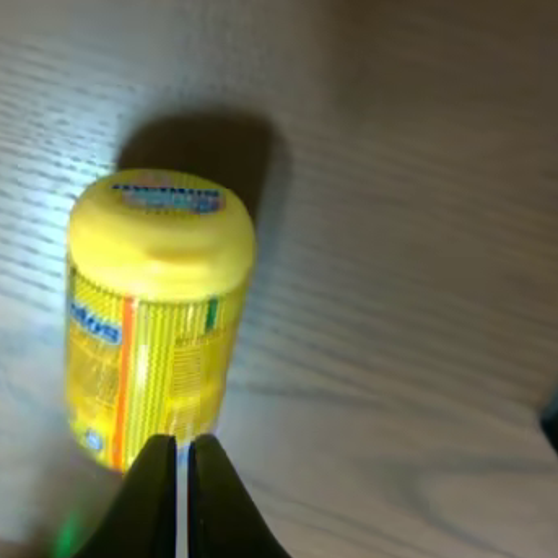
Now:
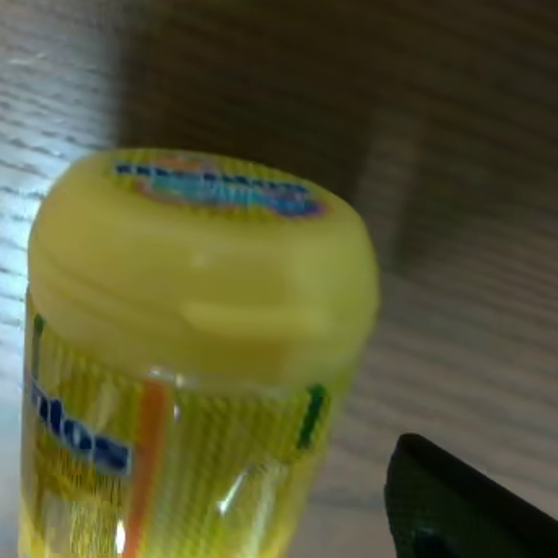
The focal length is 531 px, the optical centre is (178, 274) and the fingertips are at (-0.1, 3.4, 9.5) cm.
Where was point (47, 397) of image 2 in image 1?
[78, 307]
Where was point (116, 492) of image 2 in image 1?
[113, 354]
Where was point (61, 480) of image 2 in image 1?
[86, 351]
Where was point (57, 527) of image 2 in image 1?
[86, 377]
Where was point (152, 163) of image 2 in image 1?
[132, 182]
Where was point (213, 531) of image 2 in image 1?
[161, 375]
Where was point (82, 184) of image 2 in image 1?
[94, 196]
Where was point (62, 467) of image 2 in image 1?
[86, 344]
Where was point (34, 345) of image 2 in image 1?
[71, 281]
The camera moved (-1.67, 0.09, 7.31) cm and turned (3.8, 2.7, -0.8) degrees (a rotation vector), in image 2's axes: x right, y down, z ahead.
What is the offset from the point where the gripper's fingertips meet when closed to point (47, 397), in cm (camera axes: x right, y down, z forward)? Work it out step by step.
Same point in image 1: (78, 307)
Lens distortion: small
With the camera's turn undone = (78, 307) rotated by (-3.8, -2.7, 0.8) degrees = (50, 341)
Disparity in y = 341 - 397 = -56 px
Pixels from centre = 341 - 274 = 67 px
Depth = (focal length · move down - pixels from centre · move ahead) / disparity = (531 · 0.09 - 67 · 7.31) / (-56) = (47.79 - 489.77) / (-56) = -441.98 / (-56) = 7.9 cm
Right of the camera = (x - centre x) · depth / focal length = (47 - 178) · 7.9 / 531 = -1.9 cm
Down from the camera = (y - centre y) · depth / focal length = (397 - 274) · 7.9 / 531 = 1.8 cm
From the fingertips = (right, down, depth) - fingertips = (-1.9, 1.8, 7.9) - (-0.1, 3.4, 9.5) = (-1.8, -1.6, -1.6) cm
Between the fingers? no
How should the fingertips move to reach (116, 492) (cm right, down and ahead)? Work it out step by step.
Same point in image 1: (113, 354)
Lens distortion: small
With the camera's turn undone = (113, 354) rotated by (-3.8, -2.7, 0.8) degrees = (85, 390)
Disparity in y = 390 - 492 = -102 px
Pixels from centre = 390 - 274 = 116 px
Depth = (focal length · move down - pixels from centre · move ahead) / disparity = (531 · 0.09 - 116 · 7.31) / (-102) = (47.79 - 847.96) / (-102) = -800.17 / (-102) = 7.8 cm
Right of the camera = (x - centre x) · depth / focal length = (116 - 178) · 7.8 / 531 = -0.9 cm
Down from the camera = (y - centre y) · depth / focal length = (492 - 274) · 7.8 / 531 = 3.2 cm
From the fingertips = (right, down, depth) - fingertips = (-0.9, 3.2, 7.8) - (-0.1, 3.4, 9.5) = (-0.8, -0.2, -1.7) cm
Between the fingers? yes
